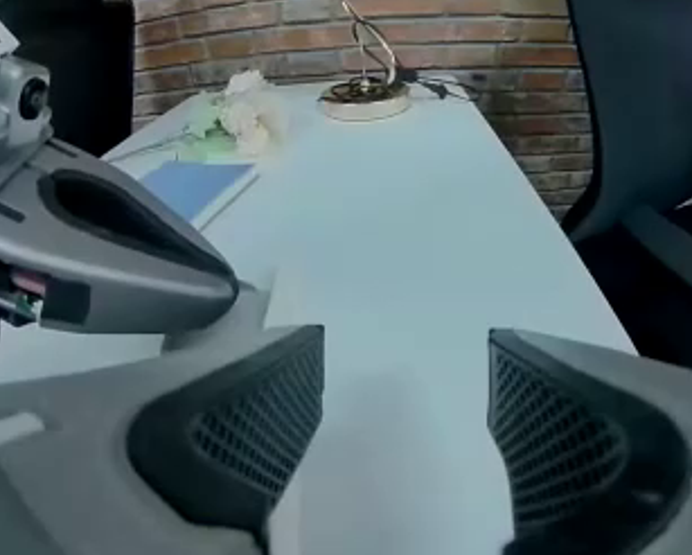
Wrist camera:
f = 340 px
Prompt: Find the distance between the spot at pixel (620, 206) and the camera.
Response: ~50.1 centimetres

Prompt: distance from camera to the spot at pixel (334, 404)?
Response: ~18.1 centimetres

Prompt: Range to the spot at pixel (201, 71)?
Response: ~68.6 centimetres

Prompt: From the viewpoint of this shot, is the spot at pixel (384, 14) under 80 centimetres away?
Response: yes

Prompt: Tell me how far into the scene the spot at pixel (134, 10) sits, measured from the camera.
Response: ~53.9 centimetres

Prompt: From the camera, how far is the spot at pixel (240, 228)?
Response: ~30.0 centimetres

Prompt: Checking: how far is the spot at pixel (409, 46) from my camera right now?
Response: ~59.1 centimetres

